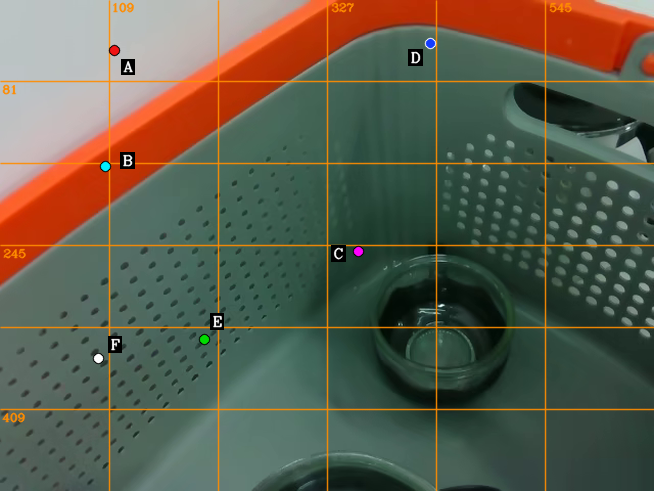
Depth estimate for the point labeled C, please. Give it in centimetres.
38.5 cm

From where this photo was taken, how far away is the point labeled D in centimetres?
28.7 cm

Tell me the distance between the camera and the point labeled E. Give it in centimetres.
32.3 cm

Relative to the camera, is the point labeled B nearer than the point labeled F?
yes

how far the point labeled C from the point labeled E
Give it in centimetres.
11.3 cm

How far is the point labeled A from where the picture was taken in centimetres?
23.2 cm

